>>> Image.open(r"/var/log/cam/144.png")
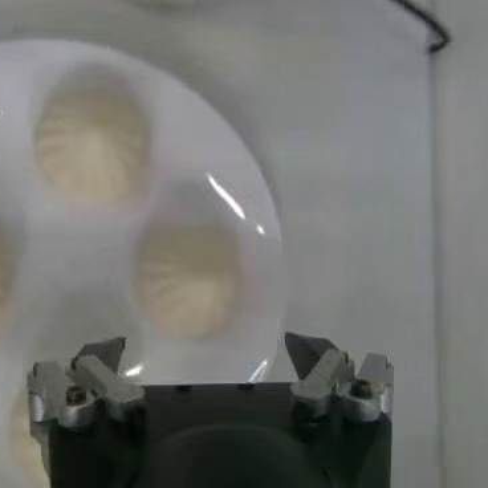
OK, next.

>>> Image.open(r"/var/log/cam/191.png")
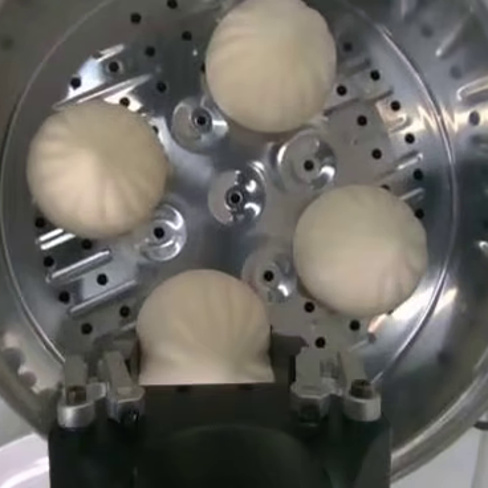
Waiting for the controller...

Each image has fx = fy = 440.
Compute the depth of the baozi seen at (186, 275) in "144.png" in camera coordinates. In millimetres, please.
~337 mm
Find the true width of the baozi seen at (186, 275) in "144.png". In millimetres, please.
~81 mm
